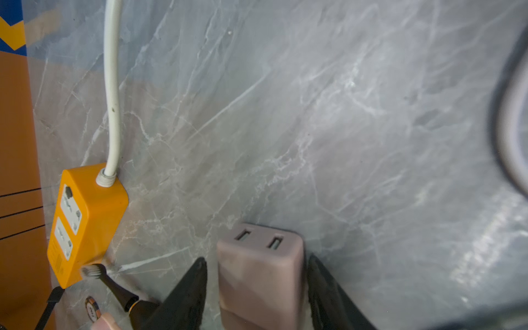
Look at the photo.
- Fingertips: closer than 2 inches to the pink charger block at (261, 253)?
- Yes
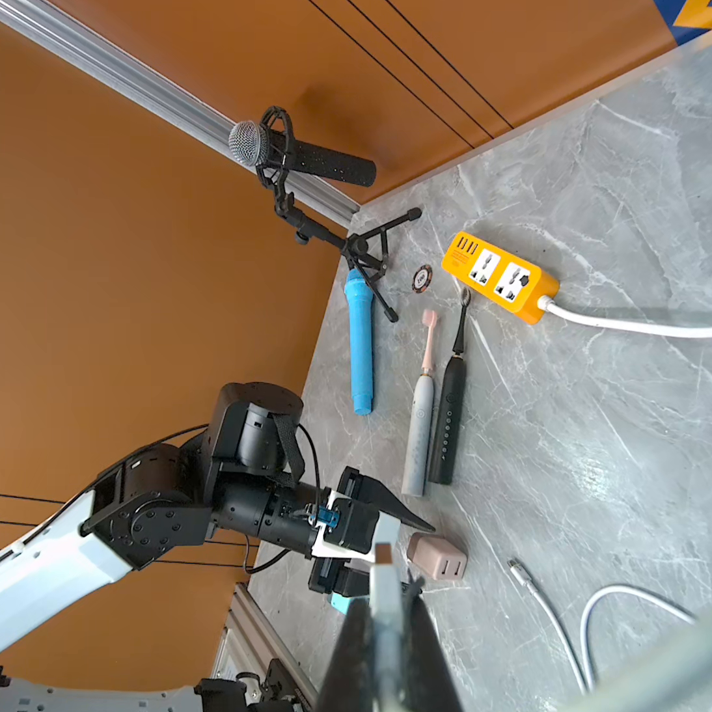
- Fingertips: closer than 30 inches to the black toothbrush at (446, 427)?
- Yes
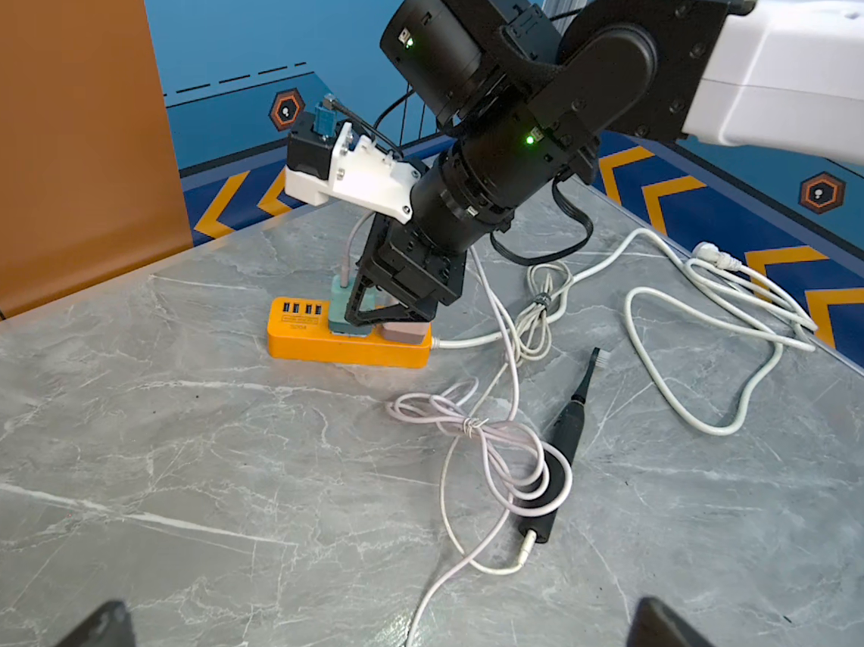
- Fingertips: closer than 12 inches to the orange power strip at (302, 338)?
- No
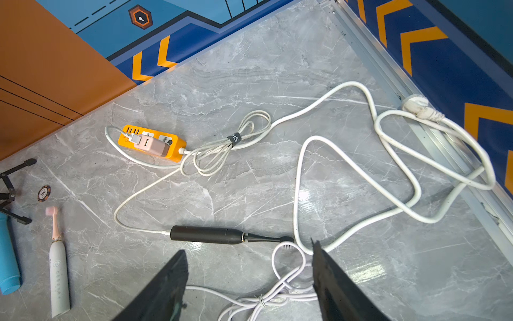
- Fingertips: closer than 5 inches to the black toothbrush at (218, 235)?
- No
